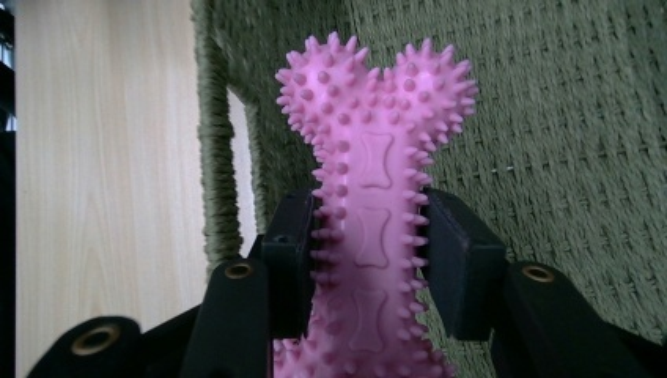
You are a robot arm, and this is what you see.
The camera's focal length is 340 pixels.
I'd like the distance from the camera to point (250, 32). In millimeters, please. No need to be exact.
189

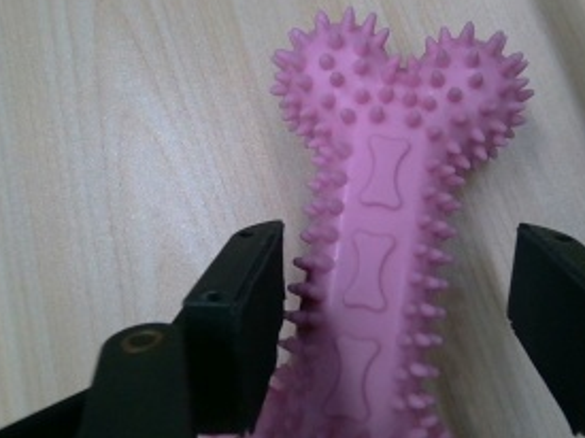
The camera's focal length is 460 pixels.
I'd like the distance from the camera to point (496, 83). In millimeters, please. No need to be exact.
94

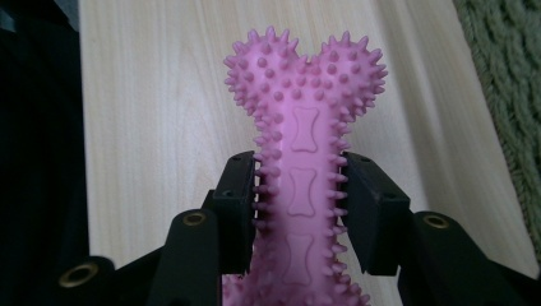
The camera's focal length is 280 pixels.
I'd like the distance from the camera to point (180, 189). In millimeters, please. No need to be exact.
158

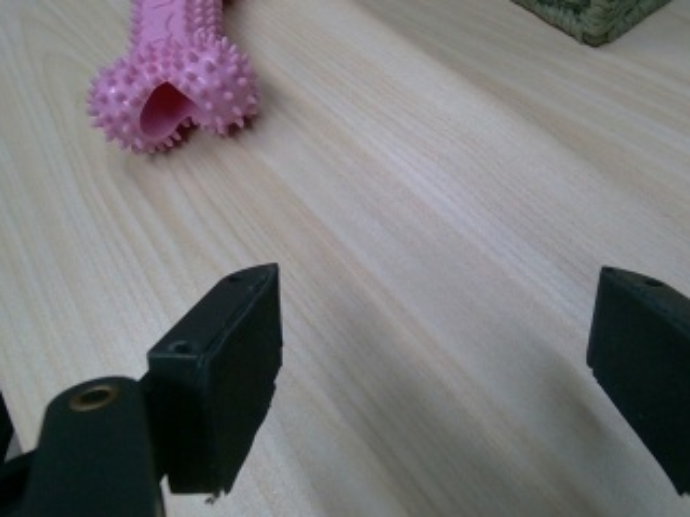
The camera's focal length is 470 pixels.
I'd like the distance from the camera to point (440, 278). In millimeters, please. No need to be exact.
134

